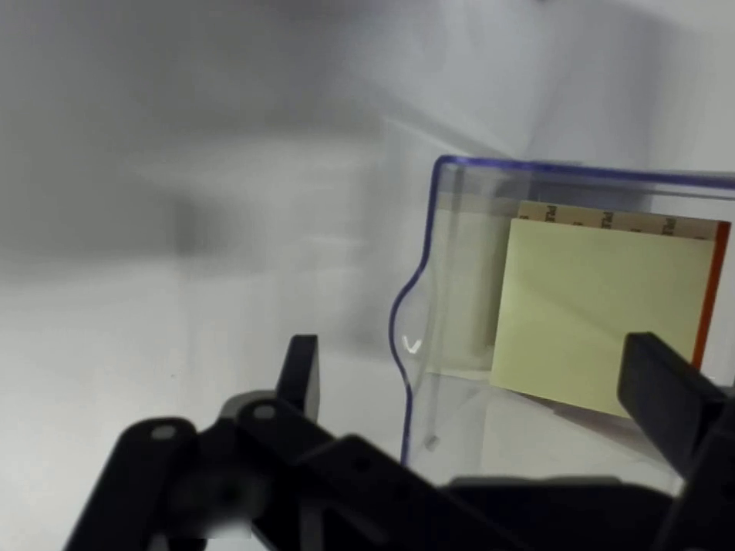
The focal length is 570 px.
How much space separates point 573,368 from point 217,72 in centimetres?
17.6

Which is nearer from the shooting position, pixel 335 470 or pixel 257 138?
pixel 335 470

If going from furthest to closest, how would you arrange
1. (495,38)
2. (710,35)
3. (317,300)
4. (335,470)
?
(710,35) > (495,38) > (317,300) > (335,470)

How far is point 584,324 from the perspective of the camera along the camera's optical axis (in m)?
0.232

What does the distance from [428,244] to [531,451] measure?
14.6 cm

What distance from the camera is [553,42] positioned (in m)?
0.259

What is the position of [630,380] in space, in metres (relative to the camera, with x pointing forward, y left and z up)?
(0.156, -0.073, -0.029)

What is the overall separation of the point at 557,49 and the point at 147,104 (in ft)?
0.616

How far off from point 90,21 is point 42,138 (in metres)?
0.034

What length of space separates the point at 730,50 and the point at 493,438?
286mm

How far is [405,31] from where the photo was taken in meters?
0.210

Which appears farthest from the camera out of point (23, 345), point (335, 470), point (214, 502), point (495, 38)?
point (495, 38)

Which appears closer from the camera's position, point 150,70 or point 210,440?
point 210,440

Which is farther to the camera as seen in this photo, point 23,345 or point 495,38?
point 495,38

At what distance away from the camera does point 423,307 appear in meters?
0.244

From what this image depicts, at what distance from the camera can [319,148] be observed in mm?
199

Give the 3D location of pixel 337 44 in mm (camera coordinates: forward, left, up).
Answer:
(195, 10, 79)

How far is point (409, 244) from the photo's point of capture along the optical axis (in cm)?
23.2

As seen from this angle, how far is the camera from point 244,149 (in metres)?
0.183

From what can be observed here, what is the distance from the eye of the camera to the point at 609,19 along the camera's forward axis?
0.280m

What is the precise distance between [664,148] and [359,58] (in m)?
0.221

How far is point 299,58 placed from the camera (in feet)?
0.617

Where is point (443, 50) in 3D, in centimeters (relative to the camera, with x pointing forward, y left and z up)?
(22.3, -3.0, 8.8)
